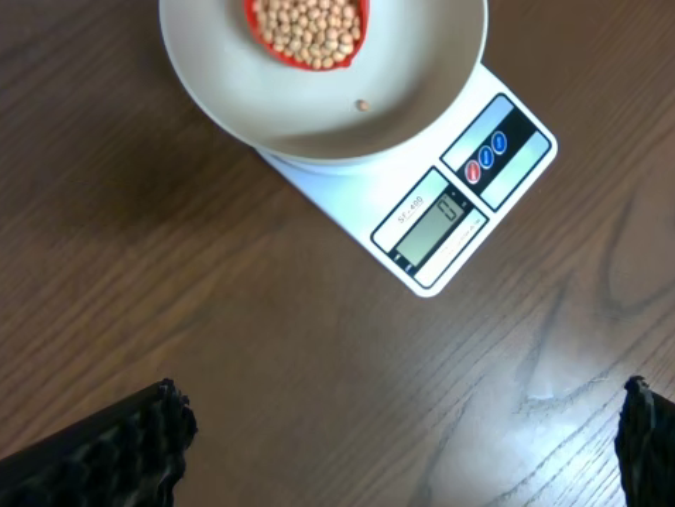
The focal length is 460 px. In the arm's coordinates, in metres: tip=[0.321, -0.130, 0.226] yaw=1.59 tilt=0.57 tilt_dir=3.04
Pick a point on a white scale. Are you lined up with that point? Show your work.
White scale: at (422, 205)
Where the gripper would land: (380, 336)
Offset right in the picture ≈ 0.028 m
Offset up in the picture ≈ 0.089 m
Picture right, in the arm's axes = (cos(yaw), sin(yaw)) = (cos(1.59), sin(1.59)) = (-0.019, 1.000)
Picture up, in the arm's axes = (-sin(yaw), cos(yaw)) = (-1.000, -0.019)
Move = offset right × picture right + offset up × picture up = 0.028 × (-0.019, 1.000) + 0.089 × (-1.000, -0.019) = (-0.090, 0.026) m
Target = tip + move = (0.321, -0.130) + (-0.090, 0.026) = (0.231, -0.104) m
Distance to move = √((-0.090)² + 0.026²) = 0.094 m
Lined up (within 0.02 m)? 0.094 ≥ 0.02, so no
